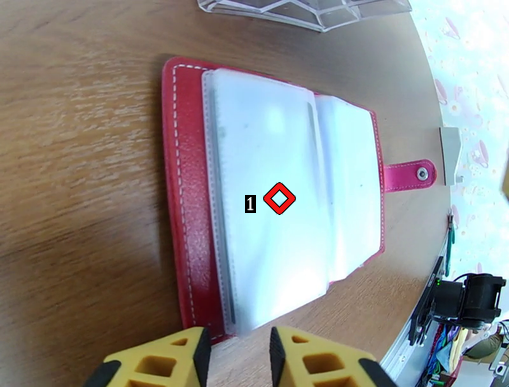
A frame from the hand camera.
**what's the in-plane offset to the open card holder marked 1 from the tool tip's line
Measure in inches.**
You'd go 0.4in to the right and 1.6in up.

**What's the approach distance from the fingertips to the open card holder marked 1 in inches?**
About 1.1in, forward only.

